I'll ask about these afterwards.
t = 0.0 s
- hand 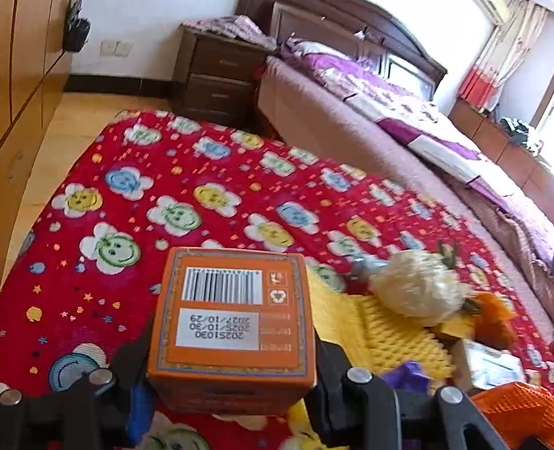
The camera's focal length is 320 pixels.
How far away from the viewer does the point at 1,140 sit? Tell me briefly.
I'd say 0.485 m.
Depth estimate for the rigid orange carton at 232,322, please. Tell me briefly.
Roughly 0.082 m.
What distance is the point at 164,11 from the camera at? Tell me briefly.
1.432 m from the camera.
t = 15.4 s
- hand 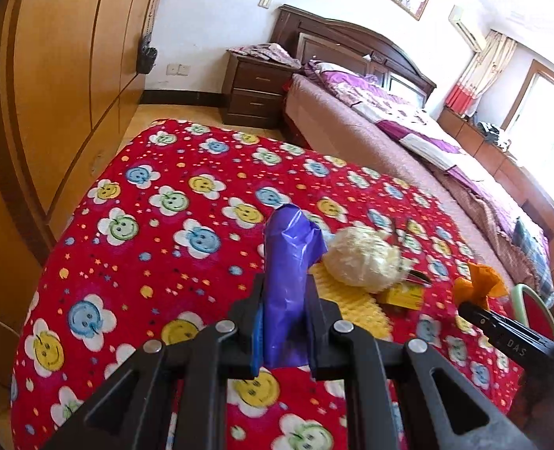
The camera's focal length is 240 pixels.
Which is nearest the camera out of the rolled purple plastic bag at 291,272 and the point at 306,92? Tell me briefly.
The rolled purple plastic bag at 291,272, I think.
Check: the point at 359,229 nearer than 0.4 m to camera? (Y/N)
Y
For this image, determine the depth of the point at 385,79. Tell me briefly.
It's 1.902 m away.
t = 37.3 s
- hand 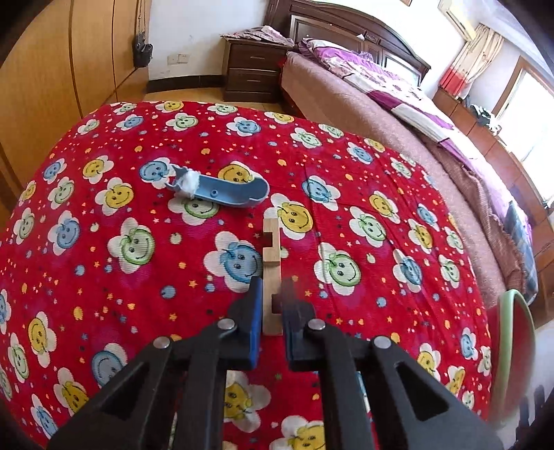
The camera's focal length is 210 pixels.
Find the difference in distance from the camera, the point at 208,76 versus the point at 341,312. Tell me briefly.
The point at 208,76 is farther by 1.266 m.
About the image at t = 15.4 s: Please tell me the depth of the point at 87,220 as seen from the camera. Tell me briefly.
Roughly 0.169 m from the viewpoint.
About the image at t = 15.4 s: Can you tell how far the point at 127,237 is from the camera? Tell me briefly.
Estimated at 0.175 m.
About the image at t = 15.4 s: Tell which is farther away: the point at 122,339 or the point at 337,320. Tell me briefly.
The point at 122,339 lies farther out.
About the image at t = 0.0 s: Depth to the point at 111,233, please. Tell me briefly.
0.186 m, roughly.
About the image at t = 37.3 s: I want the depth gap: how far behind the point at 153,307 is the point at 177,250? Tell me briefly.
By about 0.024 m.
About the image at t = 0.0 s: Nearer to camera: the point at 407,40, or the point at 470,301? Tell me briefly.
Pretty sure it's the point at 470,301.
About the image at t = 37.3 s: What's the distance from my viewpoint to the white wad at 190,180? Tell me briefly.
The white wad at 190,180 sits about 0.141 m away.
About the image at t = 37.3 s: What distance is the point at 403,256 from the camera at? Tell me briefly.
Approximately 0.164 m.
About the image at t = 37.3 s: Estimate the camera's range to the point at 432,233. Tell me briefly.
That's 0.195 m.
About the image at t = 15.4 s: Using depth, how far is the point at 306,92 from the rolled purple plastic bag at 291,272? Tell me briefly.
Best guess: 1.506 m.
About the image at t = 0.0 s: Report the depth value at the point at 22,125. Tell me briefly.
Approximately 0.654 m.
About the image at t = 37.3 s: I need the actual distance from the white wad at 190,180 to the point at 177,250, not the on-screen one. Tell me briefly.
That's roughly 0.050 m.
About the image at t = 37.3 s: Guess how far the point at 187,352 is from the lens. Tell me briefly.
Estimated at 0.064 m.
